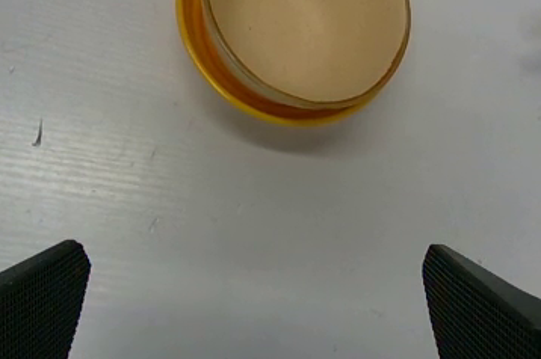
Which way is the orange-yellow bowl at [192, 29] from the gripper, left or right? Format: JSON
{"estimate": "left"}
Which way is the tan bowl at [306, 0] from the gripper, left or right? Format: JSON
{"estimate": "right"}
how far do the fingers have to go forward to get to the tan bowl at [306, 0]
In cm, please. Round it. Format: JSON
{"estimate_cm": 22}
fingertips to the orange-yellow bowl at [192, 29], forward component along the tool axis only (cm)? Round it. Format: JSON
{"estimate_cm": 17}
